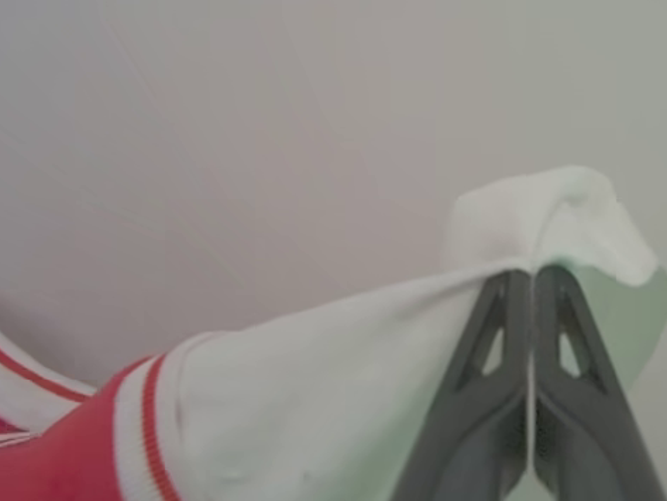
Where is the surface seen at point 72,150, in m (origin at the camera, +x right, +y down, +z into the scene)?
(-0.103, -0.042, 0.316)

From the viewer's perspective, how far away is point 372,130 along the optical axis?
0.850ft

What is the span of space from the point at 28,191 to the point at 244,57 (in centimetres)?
12.6

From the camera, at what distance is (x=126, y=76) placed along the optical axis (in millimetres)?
290

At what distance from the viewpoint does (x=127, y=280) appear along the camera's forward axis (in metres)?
0.339

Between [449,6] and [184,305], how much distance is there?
18.0 cm

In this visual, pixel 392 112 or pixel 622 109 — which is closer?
pixel 622 109

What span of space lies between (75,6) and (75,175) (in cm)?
7.1

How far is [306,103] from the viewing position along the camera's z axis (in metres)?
0.265

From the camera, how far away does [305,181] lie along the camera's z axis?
0.280 meters

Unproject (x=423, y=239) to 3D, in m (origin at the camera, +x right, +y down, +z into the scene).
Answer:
(0.034, -0.004, 0.272)

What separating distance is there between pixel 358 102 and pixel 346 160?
2.4cm

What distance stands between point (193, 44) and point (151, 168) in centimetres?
5.8

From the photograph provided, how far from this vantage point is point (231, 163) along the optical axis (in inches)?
11.40

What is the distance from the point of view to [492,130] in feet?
0.789

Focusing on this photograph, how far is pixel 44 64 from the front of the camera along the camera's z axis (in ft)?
0.993

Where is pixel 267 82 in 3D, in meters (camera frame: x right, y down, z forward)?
(-0.024, -0.062, 0.267)

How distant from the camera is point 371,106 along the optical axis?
0.255 metres

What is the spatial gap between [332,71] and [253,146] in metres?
0.047
